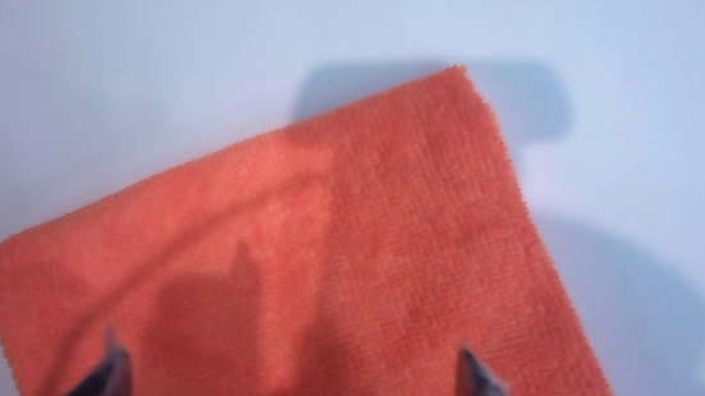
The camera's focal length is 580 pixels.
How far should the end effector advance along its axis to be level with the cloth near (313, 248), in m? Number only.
0.066
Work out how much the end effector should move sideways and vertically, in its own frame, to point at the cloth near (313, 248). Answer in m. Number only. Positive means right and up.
[-0.002, -0.039]
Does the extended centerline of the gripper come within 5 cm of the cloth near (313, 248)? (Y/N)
Y
